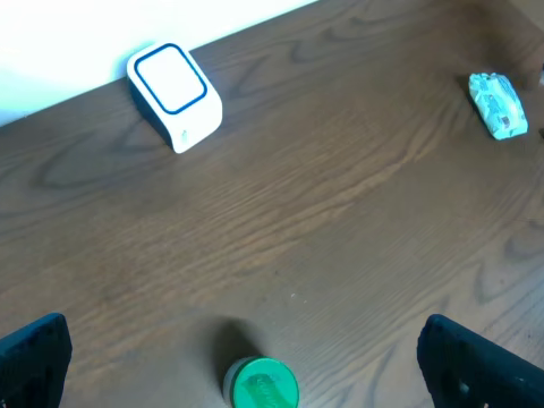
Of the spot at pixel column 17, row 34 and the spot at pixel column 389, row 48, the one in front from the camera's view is the spot at pixel column 17, row 34.
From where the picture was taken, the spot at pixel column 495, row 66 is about 75.3cm away.
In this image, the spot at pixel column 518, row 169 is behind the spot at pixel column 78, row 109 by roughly 15.5cm.
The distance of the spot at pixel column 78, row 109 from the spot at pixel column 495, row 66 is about 76.6cm.
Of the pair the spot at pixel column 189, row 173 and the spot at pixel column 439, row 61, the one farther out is the spot at pixel column 439, row 61.
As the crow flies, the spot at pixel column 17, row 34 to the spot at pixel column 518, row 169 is 76.7cm.
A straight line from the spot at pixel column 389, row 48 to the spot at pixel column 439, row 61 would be 10.1cm long.
